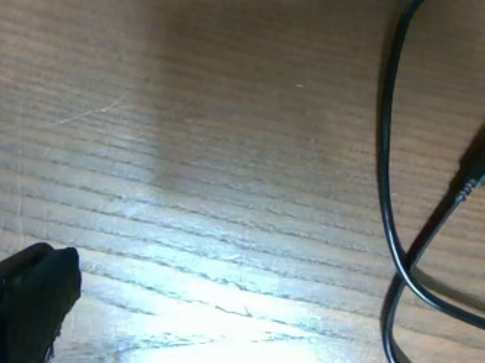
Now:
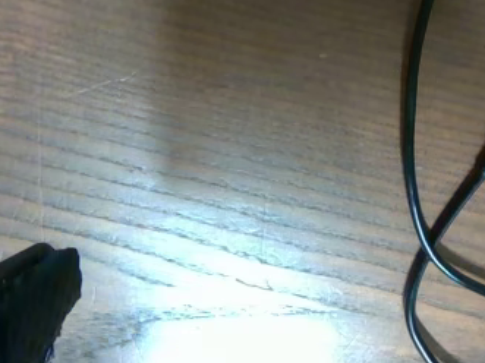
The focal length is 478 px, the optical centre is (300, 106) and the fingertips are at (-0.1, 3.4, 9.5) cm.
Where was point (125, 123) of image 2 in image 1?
[106, 153]
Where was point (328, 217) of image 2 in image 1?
[307, 243]
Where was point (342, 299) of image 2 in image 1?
[320, 324]
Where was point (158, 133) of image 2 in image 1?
[139, 163]
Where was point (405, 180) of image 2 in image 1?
[381, 206]
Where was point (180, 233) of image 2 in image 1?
[160, 261]
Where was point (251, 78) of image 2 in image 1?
[229, 108]
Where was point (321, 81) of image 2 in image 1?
[298, 110]
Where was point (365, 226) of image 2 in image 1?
[343, 251]
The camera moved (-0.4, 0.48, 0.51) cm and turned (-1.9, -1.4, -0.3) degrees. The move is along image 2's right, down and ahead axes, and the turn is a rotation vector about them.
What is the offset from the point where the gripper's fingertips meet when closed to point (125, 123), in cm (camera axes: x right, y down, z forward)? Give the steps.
Match in image 1: (106, 153)
Lens distortion: small
With the camera's turn undone = (106, 153) rotated by (1.9, 1.4, 0.3) degrees = (120, 136)
Parallax in y = 136 - 123 = 13 px
Pixels from centre = 136 - 106 = 30 px
Depth = (focal length * move down - pixels from centre * move ahead) / parallax = (478 * 0.48 - 30 * 0.51) / 13 = (229.44 - 15.3) / 13 = 214.14 / 13 = 16.5 cm
Right of the camera = (x - centre x) * depth / focal length = (125 - 300) * 16.5 / 478 = -6.0 cm
Down from the camera = (y - centre y) * depth / focal length = (123 - 106) * 16.5 / 478 = 0.6 cm
From the fingertips = (right, down, depth) - fingertips = (-6.0, 0.6, 16.5) - (-0.1, 3.4, 9.5) = (-5.9, -2.8, 7.0) cm
Between the fingers? no
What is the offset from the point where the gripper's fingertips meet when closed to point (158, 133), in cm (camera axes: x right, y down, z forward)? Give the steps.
Match in image 1: (139, 163)
Lens distortion: small, but there's too little parallax to triangulate reliably
Estimated depth: about 17.6 cm
Right of the camera = (x - centre x) * depth / focal length = (158 - 300) * 17.6 / 478 = -5.2 cm
Down from the camera = (y - centre y) * depth / focal length = (133 - 106) * 17.6 / 478 = 1.0 cm
From the fingertips = (right, down, depth) - fingertips = (-5.2, 1.0, 17.6) - (-0.1, 3.4, 9.5) = (-5.1, -2.4, 8.1) cm
Between the fingers? no
